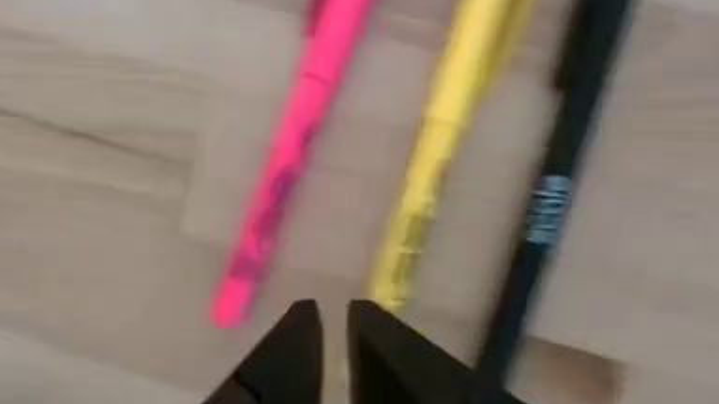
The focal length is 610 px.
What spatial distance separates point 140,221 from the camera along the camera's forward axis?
0.577 feet

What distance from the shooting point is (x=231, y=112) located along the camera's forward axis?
174 mm

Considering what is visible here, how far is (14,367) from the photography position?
0.178 meters

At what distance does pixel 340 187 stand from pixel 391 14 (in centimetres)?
5.0

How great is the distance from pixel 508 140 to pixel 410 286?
0.159 ft

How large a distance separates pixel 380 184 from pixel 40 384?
123 millimetres

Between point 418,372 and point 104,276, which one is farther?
point 104,276

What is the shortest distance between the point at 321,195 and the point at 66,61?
8.6 cm

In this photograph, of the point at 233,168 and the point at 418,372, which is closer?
the point at 418,372

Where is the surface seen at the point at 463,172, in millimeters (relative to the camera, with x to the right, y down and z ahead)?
(28, -8, 176)

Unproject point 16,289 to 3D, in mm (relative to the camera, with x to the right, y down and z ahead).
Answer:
(-107, 27, 177)

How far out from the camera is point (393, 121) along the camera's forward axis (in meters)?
0.175

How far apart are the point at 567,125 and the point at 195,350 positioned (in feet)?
0.400

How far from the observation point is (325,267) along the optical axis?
0.582 ft

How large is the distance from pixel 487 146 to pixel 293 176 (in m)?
0.054

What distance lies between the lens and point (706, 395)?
0.594 feet

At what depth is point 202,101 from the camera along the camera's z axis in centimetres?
17.4

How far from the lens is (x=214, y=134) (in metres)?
0.174

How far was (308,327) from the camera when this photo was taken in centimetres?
9.0

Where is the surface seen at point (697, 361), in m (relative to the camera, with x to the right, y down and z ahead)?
(0.092, 0.044, 0.180)

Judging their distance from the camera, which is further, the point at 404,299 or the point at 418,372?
the point at 404,299
